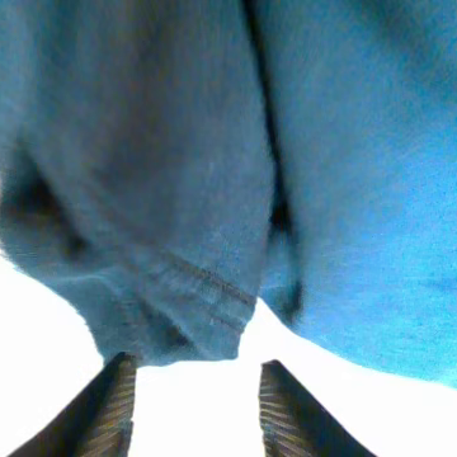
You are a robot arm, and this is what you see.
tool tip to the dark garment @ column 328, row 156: 2.5 in
